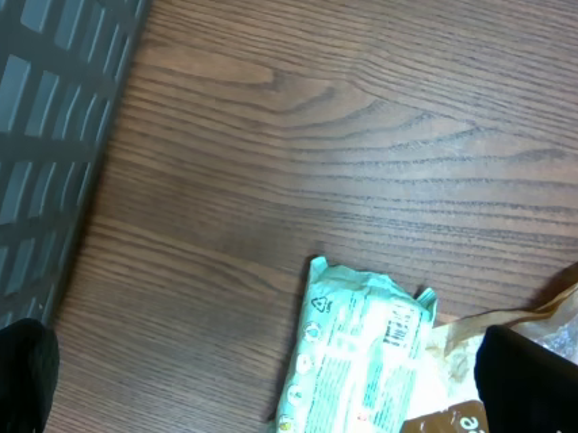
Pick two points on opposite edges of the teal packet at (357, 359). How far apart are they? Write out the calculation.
Physical span ≈ 7.0 cm
Endpoints: (297, 344), (414, 373)
Span in pixels = √((414 − 297)² + (373 − 344)²) = 121 px
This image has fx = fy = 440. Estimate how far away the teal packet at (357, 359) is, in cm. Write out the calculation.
Depth = focal length × physical span ÷ span in pixels = 440 × 7.0 ÷ 121 = 25.5 cm
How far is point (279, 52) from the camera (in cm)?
28.0
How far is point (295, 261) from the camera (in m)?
0.28
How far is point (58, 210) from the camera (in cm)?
23.6
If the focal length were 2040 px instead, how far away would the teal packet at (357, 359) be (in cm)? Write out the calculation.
Depth = focal length × physical span ÷ span in pixels = 2040 × 7.0 ÷ 121 = 118.0 cm
